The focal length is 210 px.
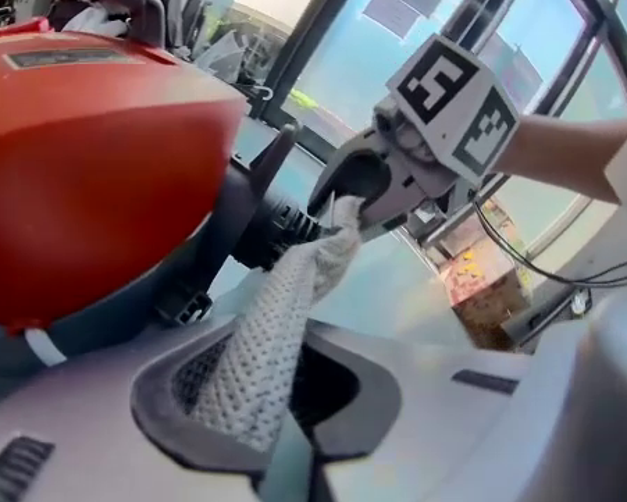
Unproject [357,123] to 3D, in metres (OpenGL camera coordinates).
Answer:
(0.337, 0.847, -1.283)

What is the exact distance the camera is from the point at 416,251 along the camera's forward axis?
5.390ft

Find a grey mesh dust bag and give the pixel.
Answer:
(264,351)

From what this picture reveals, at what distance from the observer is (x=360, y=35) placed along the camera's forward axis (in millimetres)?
917

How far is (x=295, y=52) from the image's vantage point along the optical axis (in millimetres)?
1009

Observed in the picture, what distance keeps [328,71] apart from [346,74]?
0.121 m

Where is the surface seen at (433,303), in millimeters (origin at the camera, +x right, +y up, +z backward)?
(754, -341, -1302)

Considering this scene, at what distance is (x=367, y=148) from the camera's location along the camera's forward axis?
192 millimetres

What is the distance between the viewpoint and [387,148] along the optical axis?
0.589 feet

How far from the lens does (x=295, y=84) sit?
1170 mm

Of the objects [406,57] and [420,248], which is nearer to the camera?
[406,57]

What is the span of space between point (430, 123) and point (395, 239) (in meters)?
1.451

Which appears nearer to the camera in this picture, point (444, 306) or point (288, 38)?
point (288, 38)

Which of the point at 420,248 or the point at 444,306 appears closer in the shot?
the point at 444,306

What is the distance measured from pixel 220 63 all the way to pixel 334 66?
73.4 cm

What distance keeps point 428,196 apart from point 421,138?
45 millimetres

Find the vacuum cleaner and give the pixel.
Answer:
(42, 170)

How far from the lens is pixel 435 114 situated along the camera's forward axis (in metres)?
0.118

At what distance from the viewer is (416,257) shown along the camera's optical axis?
5.118ft
